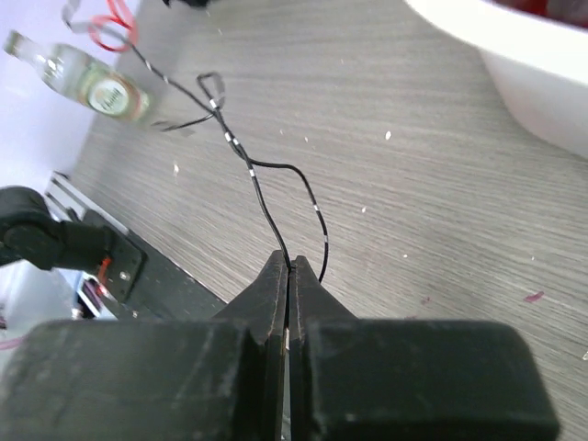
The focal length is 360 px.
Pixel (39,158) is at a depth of 675 millimeters.
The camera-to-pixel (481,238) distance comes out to 226 millimeters.
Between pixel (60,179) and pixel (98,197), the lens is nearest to pixel (98,197).
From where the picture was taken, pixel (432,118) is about 263 millimeters away.
